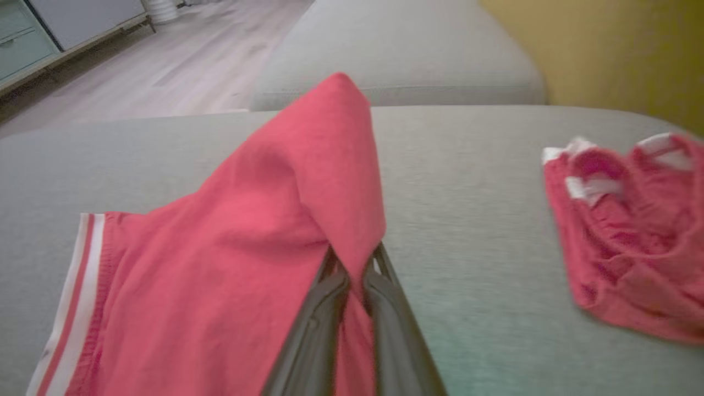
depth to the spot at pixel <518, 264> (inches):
6.7
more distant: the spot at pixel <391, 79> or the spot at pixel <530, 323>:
spot at pixel <391, 79>
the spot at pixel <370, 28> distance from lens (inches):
22.3
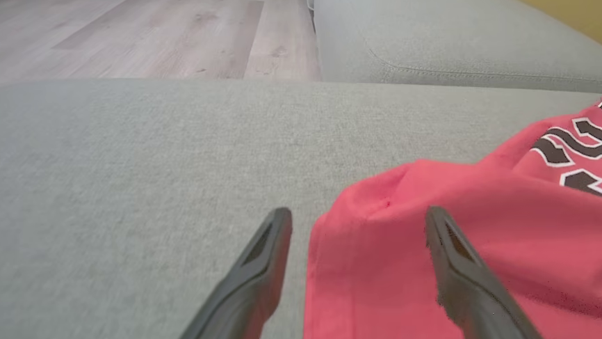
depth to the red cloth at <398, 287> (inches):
5.4
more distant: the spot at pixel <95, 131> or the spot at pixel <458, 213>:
spot at pixel <95, 131>
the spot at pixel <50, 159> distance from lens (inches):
9.2
